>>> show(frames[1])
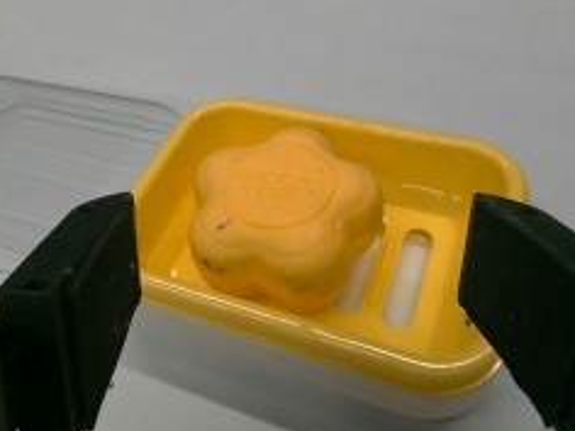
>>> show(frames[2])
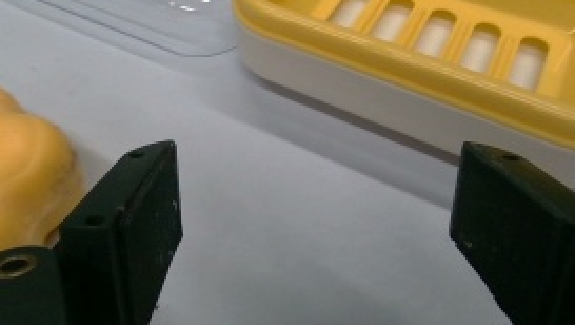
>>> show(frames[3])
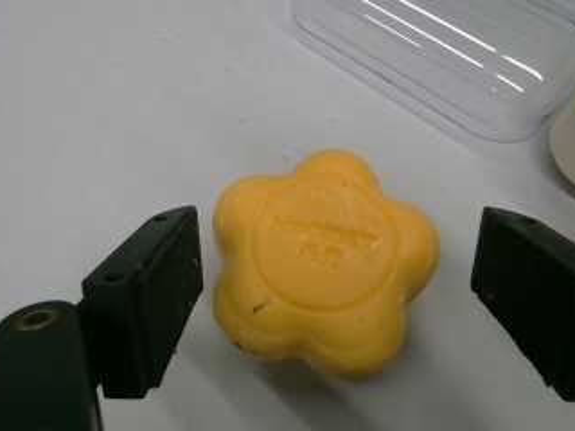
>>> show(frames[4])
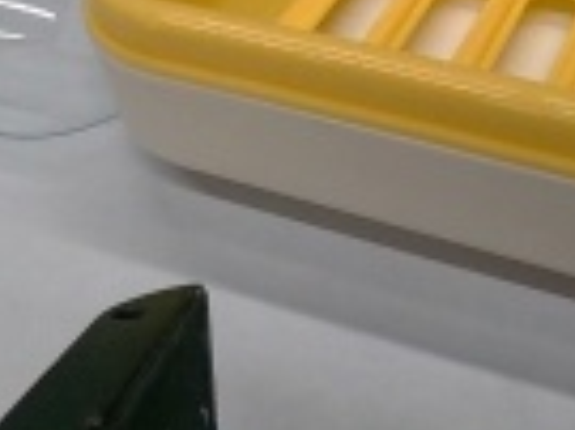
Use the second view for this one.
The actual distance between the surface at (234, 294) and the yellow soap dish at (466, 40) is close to 12.7 centimetres.
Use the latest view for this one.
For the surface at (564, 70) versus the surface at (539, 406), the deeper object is the surface at (564, 70).
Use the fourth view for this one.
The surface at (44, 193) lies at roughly 17.1 centimetres from the camera.
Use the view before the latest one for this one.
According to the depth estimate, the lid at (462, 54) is 17.7 centimetres from the camera.
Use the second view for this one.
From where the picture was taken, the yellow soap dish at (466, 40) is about 17.6 centimetres away.
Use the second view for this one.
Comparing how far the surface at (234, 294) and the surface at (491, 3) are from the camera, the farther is the surface at (491, 3).
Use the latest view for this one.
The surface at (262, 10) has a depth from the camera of 17.9 centimetres.
